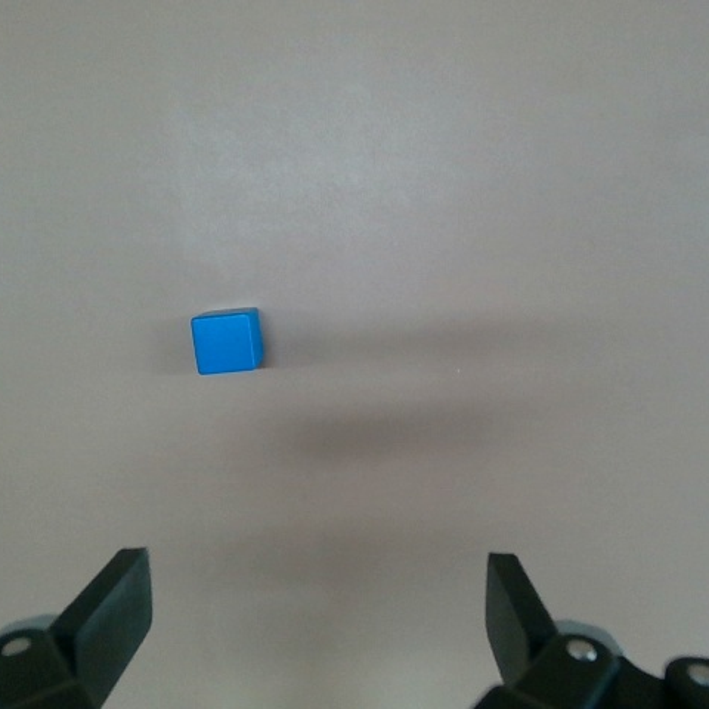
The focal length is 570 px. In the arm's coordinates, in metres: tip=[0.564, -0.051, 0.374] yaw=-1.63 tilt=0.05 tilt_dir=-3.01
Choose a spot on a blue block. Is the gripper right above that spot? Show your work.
Blue block: at (228, 343)
Spot straight below the gripper: (341, 354)
Offset right in the image ≈ -0.094 m
Offset up in the image ≈ 0.018 m
Image right, in the arm's axes = (cos(yaw), sin(yaw)) = (cos(-1.63), sin(-1.63)) = (-0.059, -0.998)
Image up, in the arm's axes = (-sin(yaw), cos(yaw)) = (0.998, -0.059)
Move = offset right × image right + offset up × image up = -0.094 × (-0.059, -0.998) + 0.018 × (0.998, -0.059) = (0.024, 0.093) m
Goal = tip + move = (0.564, -0.051) + (0.024, 0.093) = (0.588, 0.042) m
Length of the move = √(0.024² + 0.093²) = 0.096 m
Lined up (within 0.02 m)? 0.096 ≥ 0.02, so no
